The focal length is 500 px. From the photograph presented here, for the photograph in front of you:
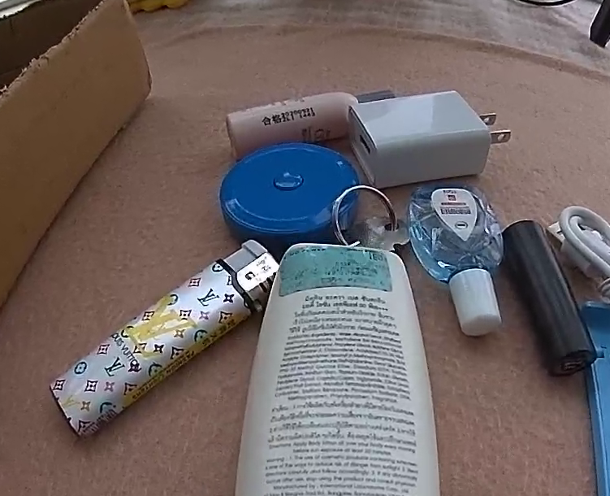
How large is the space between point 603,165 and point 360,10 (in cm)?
19.8

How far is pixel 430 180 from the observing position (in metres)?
0.20

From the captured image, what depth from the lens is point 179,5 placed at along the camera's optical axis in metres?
0.36

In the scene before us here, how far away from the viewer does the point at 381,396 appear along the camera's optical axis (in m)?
0.11

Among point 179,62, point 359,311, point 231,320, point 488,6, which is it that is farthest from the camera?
point 488,6

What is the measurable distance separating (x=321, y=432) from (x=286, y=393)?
13 mm

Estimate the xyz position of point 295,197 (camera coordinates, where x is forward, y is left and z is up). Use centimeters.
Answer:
(17.4, 0.3, 1.8)

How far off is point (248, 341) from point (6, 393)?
0.09 metres

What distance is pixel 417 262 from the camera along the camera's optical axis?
16.9 centimetres

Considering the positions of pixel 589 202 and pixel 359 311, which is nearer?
pixel 359 311

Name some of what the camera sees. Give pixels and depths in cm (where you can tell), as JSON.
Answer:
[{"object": "round blue case", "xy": [287, 200], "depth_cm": 17.4}, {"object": "little clear blue bottle", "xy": [451, 237]}, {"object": "small pink tube", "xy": [287, 123], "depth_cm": 20.1}, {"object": "black stick", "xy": [547, 299], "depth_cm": 13.9}, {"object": "white plug charger", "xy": [421, 136], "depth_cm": 18.1}]

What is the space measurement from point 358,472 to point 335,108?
0.15 meters

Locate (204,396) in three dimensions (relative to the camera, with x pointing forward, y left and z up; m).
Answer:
(0.142, 0.030, -0.043)

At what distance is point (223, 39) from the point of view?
11.78 inches

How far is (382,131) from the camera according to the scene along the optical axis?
0.18m

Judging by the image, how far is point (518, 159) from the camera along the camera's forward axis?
8.06 inches

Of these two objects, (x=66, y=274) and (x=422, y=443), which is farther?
(x=66, y=274)

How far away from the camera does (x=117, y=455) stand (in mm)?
131
